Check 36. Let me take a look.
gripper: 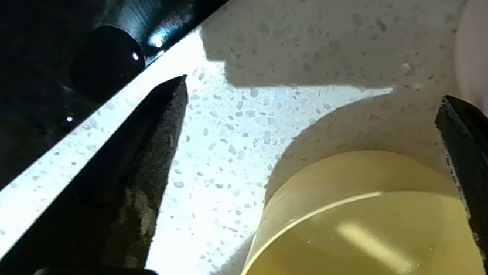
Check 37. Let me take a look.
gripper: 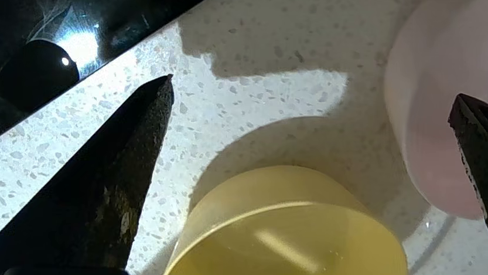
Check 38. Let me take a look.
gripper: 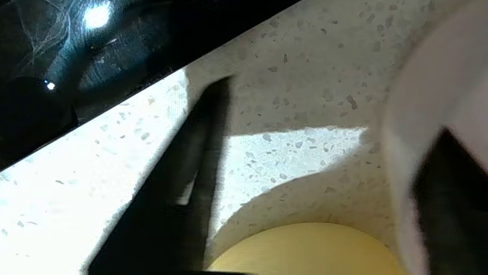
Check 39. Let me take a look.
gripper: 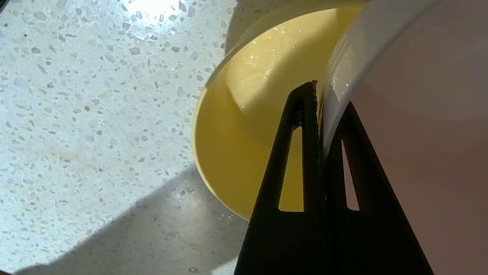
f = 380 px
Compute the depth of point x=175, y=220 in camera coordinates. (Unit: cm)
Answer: Estimated at 25.8 cm.
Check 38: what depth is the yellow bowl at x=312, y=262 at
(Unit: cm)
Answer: The camera is 13.6 cm from the yellow bowl at x=312, y=262.
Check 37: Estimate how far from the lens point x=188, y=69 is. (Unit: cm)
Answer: It's about 16.8 cm away.
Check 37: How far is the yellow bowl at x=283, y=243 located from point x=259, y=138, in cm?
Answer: Best guess: 7.0 cm.
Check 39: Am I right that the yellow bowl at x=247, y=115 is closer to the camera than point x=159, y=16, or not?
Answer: No.
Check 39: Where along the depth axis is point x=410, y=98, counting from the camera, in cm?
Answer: I'd estimate 15.3 cm.
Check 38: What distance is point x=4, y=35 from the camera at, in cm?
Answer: 11.3 cm, roughly.
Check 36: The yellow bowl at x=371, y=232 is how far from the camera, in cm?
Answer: 19.6 cm, roughly.
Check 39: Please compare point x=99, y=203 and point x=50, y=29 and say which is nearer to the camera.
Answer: Point x=50, y=29, I think.
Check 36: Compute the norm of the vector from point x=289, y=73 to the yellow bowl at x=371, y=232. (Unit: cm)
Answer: Approximately 9.8 cm.
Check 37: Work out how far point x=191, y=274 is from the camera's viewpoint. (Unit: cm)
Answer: Depth: 20.3 cm.
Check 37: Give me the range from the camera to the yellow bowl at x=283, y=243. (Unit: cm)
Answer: Looks like 22.3 cm.
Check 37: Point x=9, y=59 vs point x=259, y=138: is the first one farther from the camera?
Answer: No.
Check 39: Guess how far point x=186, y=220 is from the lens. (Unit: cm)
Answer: It's roughly 26.0 cm from the lens.
